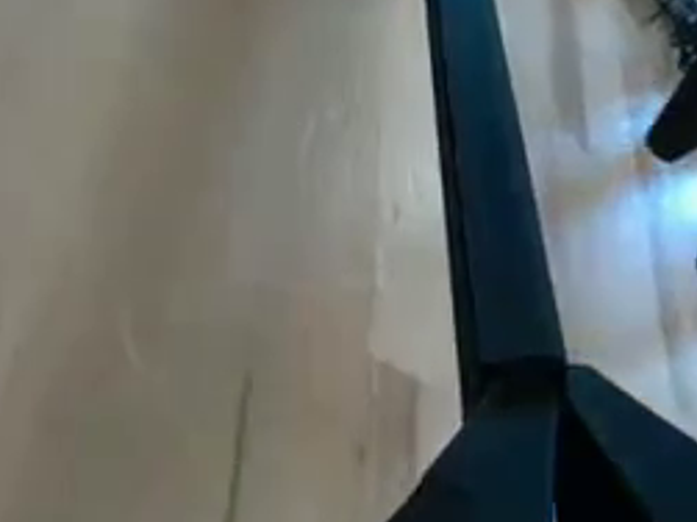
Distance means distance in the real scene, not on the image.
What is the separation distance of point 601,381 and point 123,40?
166 millimetres

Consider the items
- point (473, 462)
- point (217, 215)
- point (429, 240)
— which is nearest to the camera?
point (473, 462)

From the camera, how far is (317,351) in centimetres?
23.3

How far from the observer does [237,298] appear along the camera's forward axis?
0.220 meters

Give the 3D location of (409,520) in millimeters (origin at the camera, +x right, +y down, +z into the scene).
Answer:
(5, 19, 67)

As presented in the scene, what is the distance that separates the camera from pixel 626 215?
1.277 ft

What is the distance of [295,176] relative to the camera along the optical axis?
0.254m

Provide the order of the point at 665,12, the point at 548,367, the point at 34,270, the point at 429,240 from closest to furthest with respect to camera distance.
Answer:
the point at 548,367, the point at 34,270, the point at 429,240, the point at 665,12

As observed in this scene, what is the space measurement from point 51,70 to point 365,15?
0.451 ft

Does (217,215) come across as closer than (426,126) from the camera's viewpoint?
Yes

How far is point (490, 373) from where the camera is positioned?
9.9cm

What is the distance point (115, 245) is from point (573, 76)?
0.267m

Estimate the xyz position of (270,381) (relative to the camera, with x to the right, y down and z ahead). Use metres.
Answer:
(-0.017, 0.028, 0.216)

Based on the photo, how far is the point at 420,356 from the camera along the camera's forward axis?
26.3 centimetres

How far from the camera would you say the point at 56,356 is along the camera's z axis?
7.06 inches

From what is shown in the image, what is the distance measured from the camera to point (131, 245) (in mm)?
203

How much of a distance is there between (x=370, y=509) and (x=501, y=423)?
14.4cm

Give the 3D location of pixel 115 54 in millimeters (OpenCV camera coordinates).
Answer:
(-54, -49, 222)

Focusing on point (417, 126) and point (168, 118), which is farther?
point (417, 126)

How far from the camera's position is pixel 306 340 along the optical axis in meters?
0.231

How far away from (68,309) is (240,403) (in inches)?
1.72

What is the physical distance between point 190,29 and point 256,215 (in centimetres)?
5.3

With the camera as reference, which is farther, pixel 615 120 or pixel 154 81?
pixel 615 120
